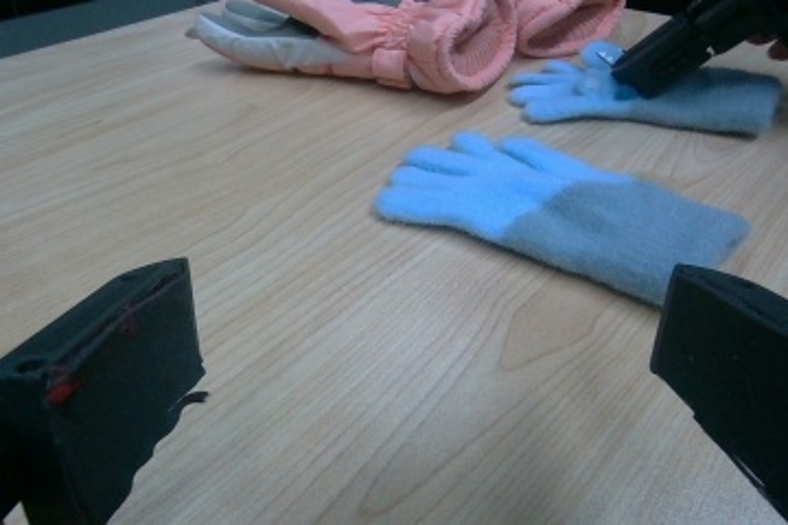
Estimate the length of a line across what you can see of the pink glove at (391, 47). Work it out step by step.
True size ≈ 20.5 cm
Opposite edges: (209, 47), (513, 47)
Apparent size = 513 - 209 = 304 px
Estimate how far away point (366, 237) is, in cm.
19.3
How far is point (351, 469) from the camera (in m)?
0.12
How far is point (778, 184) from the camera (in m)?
0.20
